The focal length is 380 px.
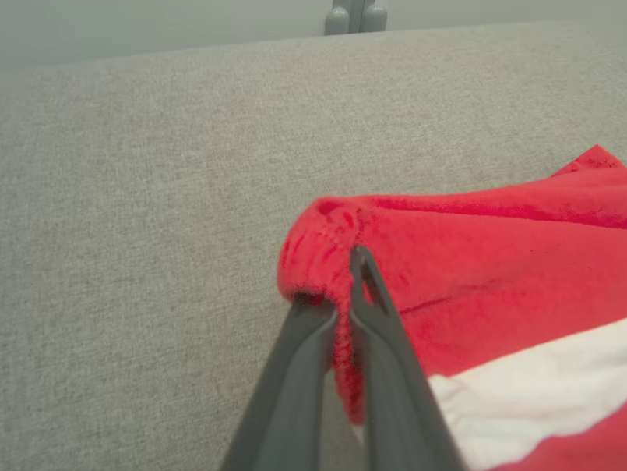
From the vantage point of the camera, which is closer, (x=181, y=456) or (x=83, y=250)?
(x=181, y=456)

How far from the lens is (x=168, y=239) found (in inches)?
8.02

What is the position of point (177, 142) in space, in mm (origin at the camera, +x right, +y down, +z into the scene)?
(-86, -59, 244)

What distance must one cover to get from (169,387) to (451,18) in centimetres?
73.5

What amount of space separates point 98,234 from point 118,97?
0.119 metres

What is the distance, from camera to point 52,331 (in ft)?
0.578

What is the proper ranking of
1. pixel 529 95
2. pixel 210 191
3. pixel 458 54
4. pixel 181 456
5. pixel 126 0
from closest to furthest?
1. pixel 181 456
2. pixel 210 191
3. pixel 529 95
4. pixel 458 54
5. pixel 126 0

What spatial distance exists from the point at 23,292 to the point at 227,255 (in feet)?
0.320

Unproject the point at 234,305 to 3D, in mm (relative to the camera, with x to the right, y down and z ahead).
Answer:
(-38, 34, 187)

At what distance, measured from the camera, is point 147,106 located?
265mm

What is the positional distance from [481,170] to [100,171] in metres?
0.236

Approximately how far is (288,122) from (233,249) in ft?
0.344

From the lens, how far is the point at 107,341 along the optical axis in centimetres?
17.5

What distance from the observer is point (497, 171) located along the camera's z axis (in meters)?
0.245

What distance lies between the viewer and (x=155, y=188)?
222 mm

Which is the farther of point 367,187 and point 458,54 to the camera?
point 458,54

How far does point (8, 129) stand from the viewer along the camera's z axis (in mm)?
248

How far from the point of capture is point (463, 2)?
0.644m

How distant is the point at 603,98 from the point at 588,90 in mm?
14

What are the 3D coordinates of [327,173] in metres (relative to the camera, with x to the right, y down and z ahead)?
(0.009, -0.038, 0.234)

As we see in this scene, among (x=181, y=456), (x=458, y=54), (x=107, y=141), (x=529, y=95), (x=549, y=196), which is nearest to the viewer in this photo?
(x=181, y=456)

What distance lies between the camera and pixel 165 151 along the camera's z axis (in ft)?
0.783

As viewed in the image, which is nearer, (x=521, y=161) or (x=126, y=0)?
(x=521, y=161)
